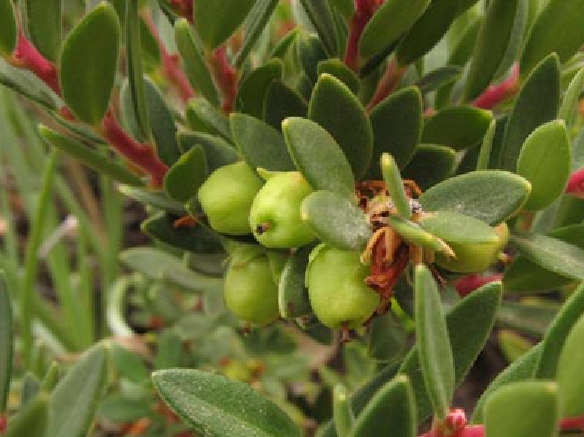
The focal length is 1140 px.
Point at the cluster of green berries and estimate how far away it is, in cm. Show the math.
Position in the image: (277, 241)
Edges: (210, 177), (357, 327)
Size in pixels = √((357 − 210)² + (327 − 177)²) = 210 px
True size ≈ 2.1 cm
Distance from the camera = focal length × true size / size in pixels = 1140 × 2.1 / 210 = 11.4 cm
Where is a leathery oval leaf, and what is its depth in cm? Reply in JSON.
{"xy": [232, 413], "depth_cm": 11.5}
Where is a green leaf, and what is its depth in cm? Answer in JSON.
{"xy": [66, 424], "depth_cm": 10.0}
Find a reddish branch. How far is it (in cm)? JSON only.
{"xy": [476, 431], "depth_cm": 10.5}
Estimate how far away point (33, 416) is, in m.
0.090
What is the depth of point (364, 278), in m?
0.111
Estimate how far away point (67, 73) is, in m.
0.121
